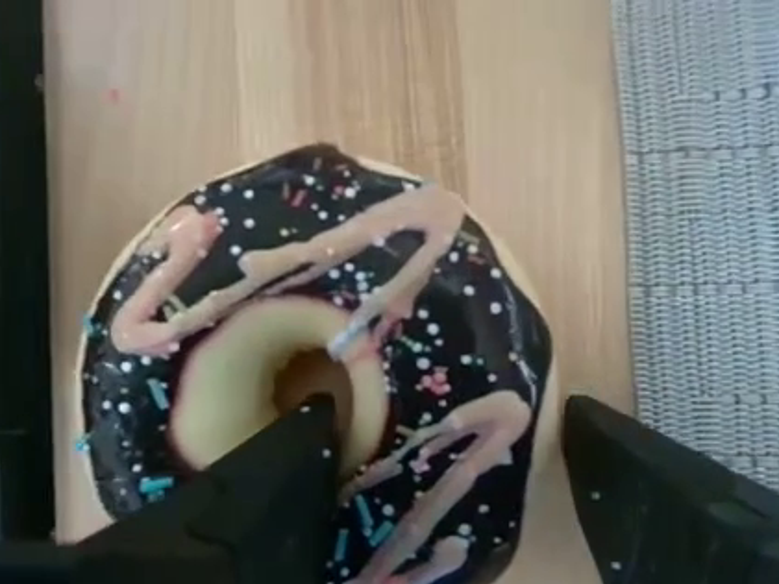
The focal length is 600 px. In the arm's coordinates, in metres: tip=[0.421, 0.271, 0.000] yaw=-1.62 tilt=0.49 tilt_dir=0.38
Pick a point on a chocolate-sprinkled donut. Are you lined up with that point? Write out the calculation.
Chocolate-sprinkled donut: pixel (420, 370)
Spot straight below the gripper: (458, 438)
Gap right in the image ≈ -0.004 m
Gap up in the image ≈ 0.012 m
Image right, in the arm's axes = (cos(yaw), sin(yaw)) = (cos(-1.62), sin(-1.62)) = (-0.049, -0.999)
Image up, in the arm's axes = (-sin(yaw), cos(yaw)) = (0.999, -0.049)
Move = gap right * image right + gap up * image up = -0.004 * (-0.049, -0.999) + 0.012 * (0.999, -0.049) = (0.012, 0.003) m
Target = tip + move = (0.421, 0.271) + (0.012, 0.003) = (0.433, 0.274) m
Distance to move = sqrt(0.012^2 + 0.003^2) = 0.012 m
Lined up (within 0.02 m)? 0.012 < 0.02, so yes
